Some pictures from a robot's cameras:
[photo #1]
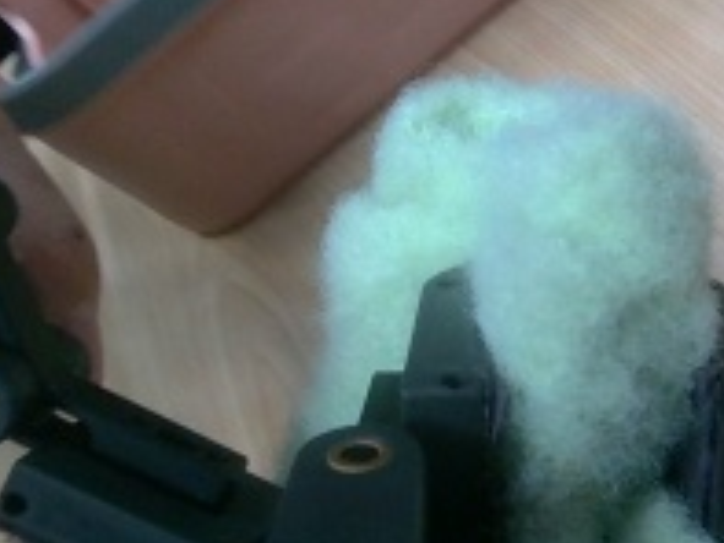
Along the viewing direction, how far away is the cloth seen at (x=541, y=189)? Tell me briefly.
Maybe 7.8 cm.
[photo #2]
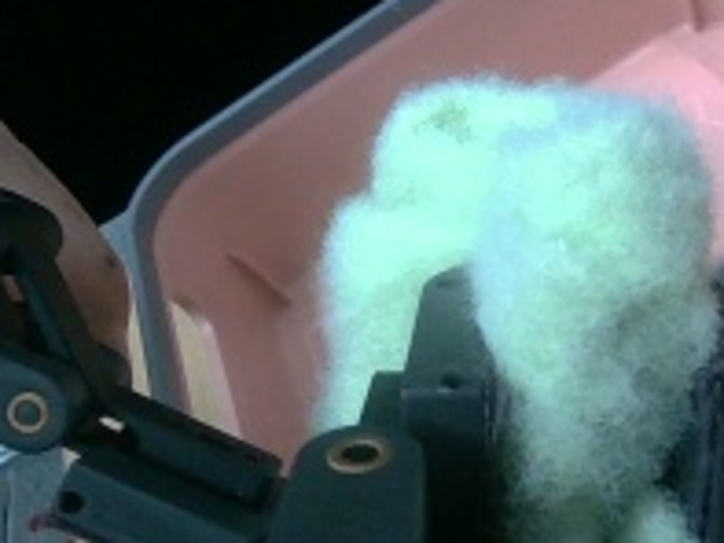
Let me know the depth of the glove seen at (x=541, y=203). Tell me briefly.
I'd say 7.4 cm.
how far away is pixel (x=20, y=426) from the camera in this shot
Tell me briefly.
The camera is 9.1 cm from pixel (x=20, y=426).
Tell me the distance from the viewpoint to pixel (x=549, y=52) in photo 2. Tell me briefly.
Its depth is about 34.7 cm.
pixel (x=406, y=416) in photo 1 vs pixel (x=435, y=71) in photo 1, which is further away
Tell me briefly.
It would be pixel (x=435, y=71) in photo 1.
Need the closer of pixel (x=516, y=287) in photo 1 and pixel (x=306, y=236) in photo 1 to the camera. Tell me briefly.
Pixel (x=516, y=287) in photo 1, it seems.
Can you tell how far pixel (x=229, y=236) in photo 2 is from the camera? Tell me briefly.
It's 35.7 cm away.
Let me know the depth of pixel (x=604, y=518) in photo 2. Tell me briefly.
Estimated at 7.6 cm.
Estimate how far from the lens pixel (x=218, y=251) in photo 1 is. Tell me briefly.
Roughly 30.2 cm.
